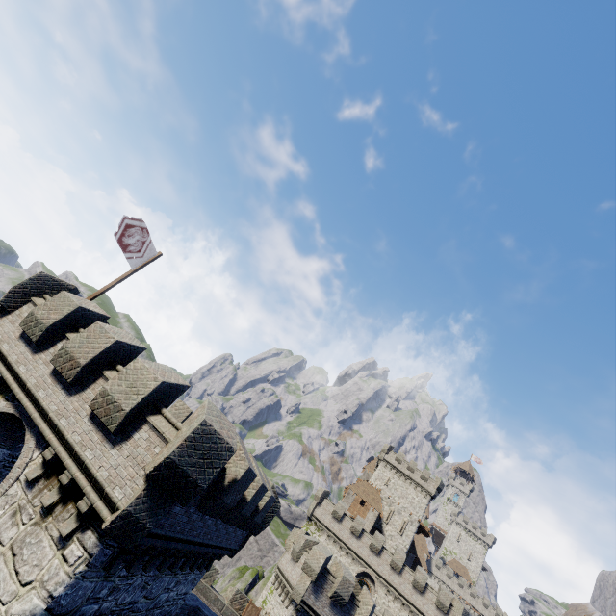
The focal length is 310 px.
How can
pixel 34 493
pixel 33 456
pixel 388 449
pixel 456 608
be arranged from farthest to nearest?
pixel 388 449
pixel 456 608
pixel 33 456
pixel 34 493

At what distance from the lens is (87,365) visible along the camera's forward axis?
9641mm

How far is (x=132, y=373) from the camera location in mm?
9273

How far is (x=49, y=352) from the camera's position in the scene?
10555 mm

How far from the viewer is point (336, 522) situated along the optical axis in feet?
140

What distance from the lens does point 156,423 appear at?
28.6ft

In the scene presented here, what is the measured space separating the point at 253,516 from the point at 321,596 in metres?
17.4

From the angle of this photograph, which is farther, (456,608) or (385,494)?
(385,494)

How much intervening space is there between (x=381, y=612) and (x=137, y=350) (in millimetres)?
46208

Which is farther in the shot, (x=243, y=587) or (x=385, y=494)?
(x=385, y=494)

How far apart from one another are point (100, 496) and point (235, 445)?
342 centimetres

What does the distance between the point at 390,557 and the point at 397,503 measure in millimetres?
14499

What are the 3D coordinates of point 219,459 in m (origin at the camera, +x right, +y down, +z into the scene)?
(-2.37, 4.07, 8.27)

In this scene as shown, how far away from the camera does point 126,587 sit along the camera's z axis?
29.7ft

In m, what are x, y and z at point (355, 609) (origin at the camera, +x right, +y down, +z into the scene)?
(3.78, 23.94, 24.44)

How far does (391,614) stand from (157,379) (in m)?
42.5

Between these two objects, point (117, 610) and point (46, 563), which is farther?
point (117, 610)

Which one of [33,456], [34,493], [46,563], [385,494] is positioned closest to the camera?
[46,563]

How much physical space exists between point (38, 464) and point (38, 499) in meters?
0.91

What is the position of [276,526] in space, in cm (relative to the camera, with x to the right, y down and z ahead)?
(-783, 5459, 7712)

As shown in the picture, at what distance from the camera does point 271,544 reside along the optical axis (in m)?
70.4

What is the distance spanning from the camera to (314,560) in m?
24.5

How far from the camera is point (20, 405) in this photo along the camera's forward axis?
978 cm
